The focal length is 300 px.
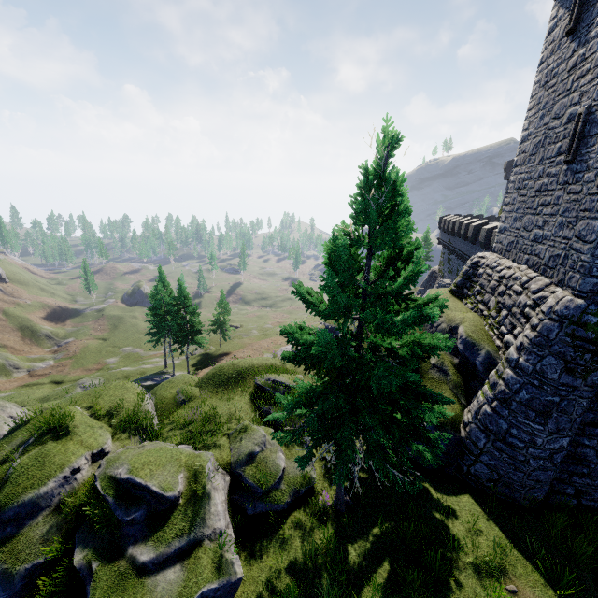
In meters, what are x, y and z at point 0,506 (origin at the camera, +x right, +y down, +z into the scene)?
(-9.15, 6.37, 9.16)

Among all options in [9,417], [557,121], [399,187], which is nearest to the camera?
[399,187]

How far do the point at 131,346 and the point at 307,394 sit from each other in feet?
211

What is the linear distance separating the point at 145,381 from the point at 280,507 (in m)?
31.5

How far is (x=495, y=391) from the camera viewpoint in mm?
11969

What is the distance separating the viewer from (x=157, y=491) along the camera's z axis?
30.6ft

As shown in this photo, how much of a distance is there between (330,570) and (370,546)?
5.51ft

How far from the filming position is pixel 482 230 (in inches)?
1018

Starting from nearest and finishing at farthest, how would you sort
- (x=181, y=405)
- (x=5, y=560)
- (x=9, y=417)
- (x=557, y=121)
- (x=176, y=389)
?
1. (x=5, y=560)
2. (x=557, y=121)
3. (x=181, y=405)
4. (x=176, y=389)
5. (x=9, y=417)

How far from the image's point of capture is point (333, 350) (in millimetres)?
7273

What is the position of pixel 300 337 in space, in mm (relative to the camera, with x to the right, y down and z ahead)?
(46, 1263, 9742)

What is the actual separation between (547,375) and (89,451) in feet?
56.5

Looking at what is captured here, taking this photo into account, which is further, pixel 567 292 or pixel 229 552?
pixel 567 292

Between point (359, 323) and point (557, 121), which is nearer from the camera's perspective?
point (359, 323)

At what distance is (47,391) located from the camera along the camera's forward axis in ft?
147

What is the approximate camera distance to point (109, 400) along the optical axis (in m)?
15.5

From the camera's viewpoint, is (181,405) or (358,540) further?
(181,405)

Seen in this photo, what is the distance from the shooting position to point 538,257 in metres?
13.6

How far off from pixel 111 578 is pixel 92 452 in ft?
16.1

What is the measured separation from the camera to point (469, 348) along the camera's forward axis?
47.3 ft

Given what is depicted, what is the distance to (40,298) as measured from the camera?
75.9m

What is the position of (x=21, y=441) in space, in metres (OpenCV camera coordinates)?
(-11.49, 5.89, 12.36)

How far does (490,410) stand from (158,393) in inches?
739
